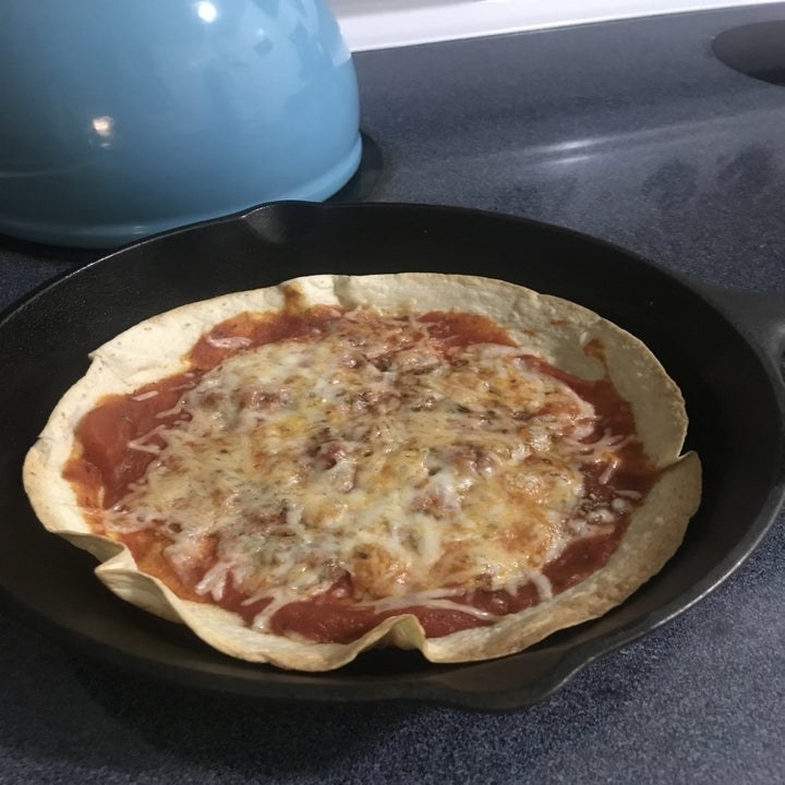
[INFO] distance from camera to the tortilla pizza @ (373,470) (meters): 0.462
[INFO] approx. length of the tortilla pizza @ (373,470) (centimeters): 23.5
